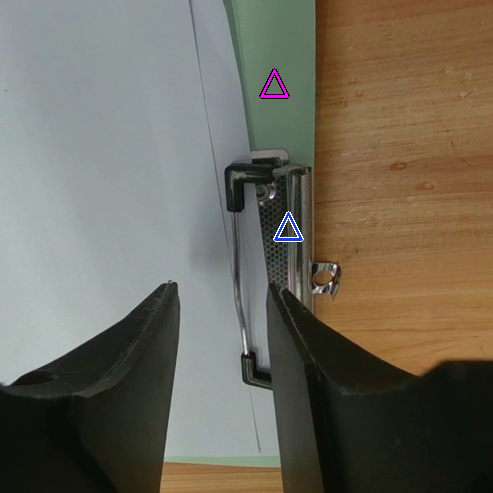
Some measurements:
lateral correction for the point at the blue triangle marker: Right
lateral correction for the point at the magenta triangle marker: Right
